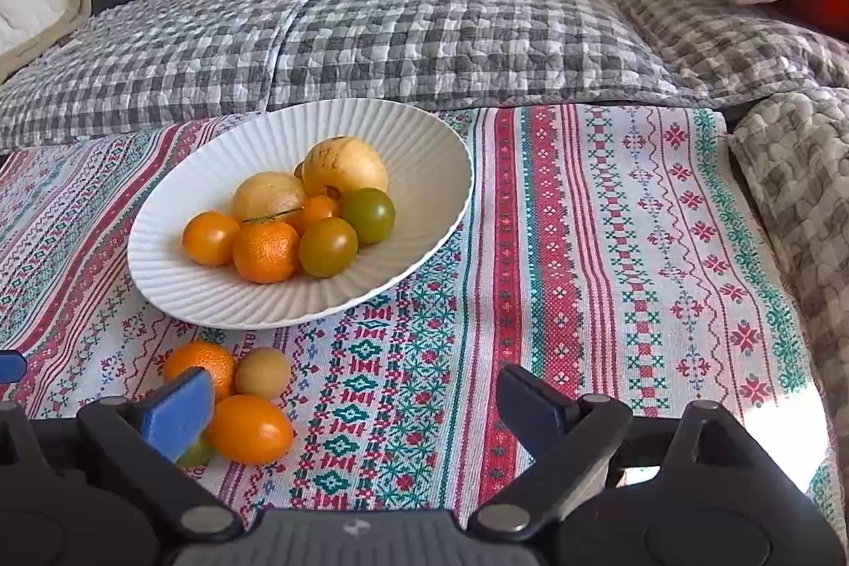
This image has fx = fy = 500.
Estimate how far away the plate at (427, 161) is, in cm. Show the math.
Actual span ≈ 20.4 cm
Edge pixels: (130, 270), (469, 157)
Span in pixels = √((469 − 130)² + (270 − 157)²) = 357 px
Distance = focal length × actual span ÷ span in pixels = 500 × 20.4 ÷ 357 = 28.6 cm
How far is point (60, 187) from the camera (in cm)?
44.8
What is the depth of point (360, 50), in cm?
41.8
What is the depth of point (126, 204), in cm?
38.8
